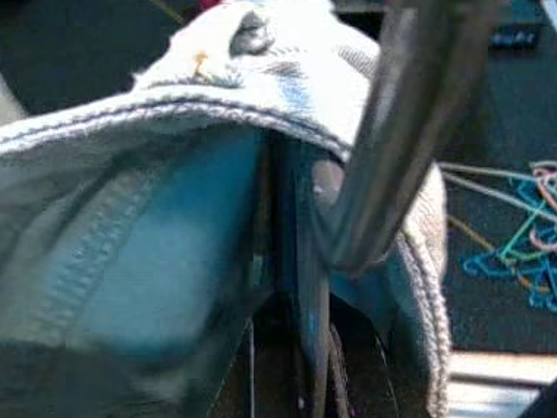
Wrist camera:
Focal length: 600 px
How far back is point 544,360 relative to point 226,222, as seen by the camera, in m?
Point 544,360 is 0.866 meters farther back.
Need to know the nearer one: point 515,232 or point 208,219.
Should be point 208,219.
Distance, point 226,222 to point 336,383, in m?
About 0.057 meters.
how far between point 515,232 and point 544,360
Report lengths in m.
Estimated: 0.271 meters.
